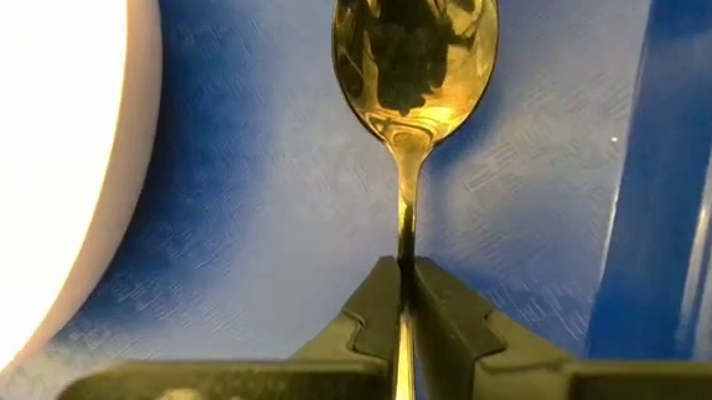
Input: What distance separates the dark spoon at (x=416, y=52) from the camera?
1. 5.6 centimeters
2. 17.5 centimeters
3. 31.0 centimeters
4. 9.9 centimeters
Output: 4
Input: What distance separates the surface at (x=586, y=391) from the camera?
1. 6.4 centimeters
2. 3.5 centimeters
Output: 2
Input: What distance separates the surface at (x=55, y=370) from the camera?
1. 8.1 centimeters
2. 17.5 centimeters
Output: 2
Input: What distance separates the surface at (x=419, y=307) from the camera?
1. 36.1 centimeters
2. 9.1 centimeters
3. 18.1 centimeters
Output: 2
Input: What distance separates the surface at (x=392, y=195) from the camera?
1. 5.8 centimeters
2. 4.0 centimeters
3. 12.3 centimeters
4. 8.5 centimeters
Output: 3
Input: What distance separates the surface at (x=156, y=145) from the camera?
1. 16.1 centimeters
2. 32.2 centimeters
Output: 1
